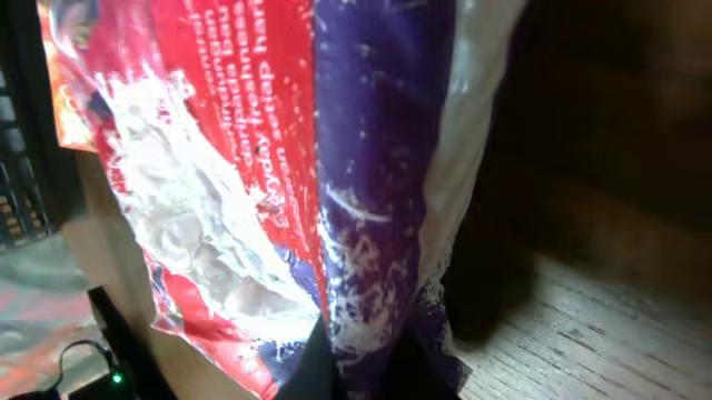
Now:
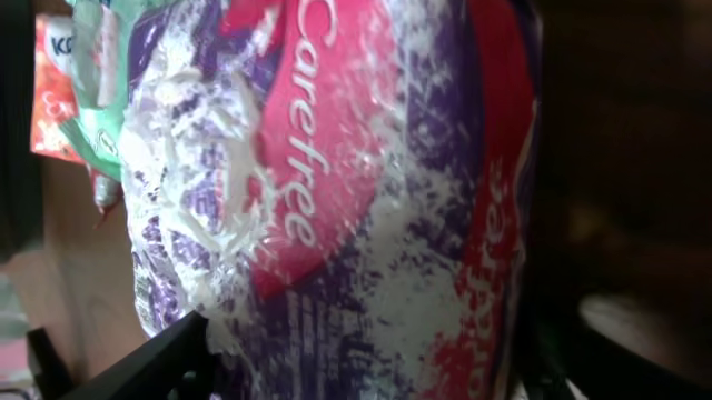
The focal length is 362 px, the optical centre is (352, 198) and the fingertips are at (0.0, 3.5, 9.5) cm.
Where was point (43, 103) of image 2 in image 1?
[62, 97]
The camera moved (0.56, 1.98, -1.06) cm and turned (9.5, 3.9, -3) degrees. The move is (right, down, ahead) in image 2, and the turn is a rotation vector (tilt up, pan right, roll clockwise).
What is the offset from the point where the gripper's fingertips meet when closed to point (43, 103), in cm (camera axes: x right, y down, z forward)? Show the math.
In image 1: (62, 97)
Lens distortion: small
Without the rotation = (62, 97) rotated by (-9.5, -3.9, 3) degrees = (35, 140)
Shift in y = 140 - 103 = 37 px
Pixels from centre = 140 - 198 = -58 px
Depth = (focal length * move down - pixels from centre * move ahead) / shift = (362 * 1.98 - (-58) * (-1.06)) / 37 = (716.76 - 61.48) / 37 = 655.28 / 37 = 17.7 cm
Right of the camera ~ -15.3 cm
Down from the camera ~ -4.7 cm
Offset = (right, down, depth) - fingertips = (-15.3, -4.7, 17.7) - (0.0, 3.5, 9.5) = (-15.3, -8.2, 8.2) cm
Would closing now pinch that exact spot? no
